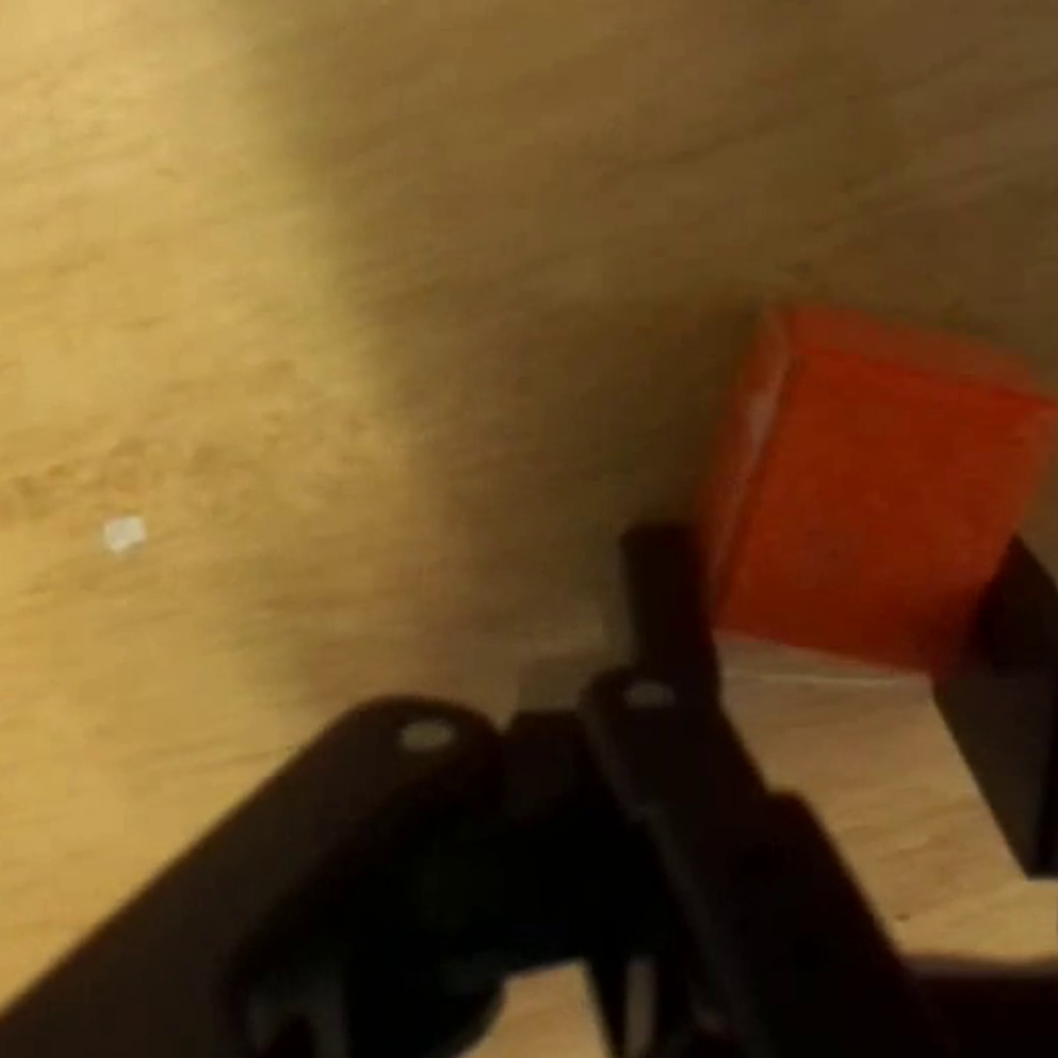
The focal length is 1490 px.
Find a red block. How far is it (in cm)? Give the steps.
Pixel: (888, 432)
Opposite edges: (832, 652), (913, 331)
Size in pixels = √((913 - 832)² + (652 - 331)²) = 331 px
Physical size ≈ 3.3 cm
Depth = focal length · physical size / size in pixels = 1490 · 3.3 / 331 = 14.9 cm
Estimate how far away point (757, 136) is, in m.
0.146
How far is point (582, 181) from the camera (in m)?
0.148
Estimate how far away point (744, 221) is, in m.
0.150
